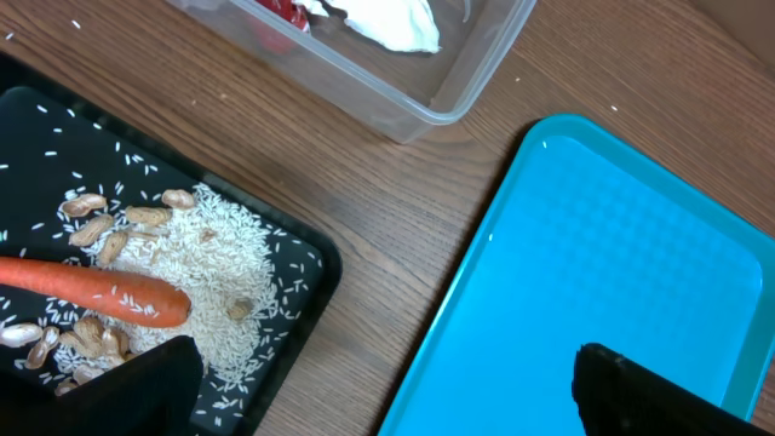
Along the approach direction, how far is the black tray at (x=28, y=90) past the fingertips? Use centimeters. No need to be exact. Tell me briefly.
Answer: About 21cm, forward only.
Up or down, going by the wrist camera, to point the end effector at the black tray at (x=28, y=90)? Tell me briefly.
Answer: In the picture, up.
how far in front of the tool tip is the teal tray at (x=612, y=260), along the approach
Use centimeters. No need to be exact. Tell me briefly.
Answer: The teal tray at (x=612, y=260): 23cm.
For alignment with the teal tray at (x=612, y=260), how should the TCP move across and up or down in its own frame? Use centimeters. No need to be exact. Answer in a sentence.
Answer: You'd move 20cm right and 12cm down.
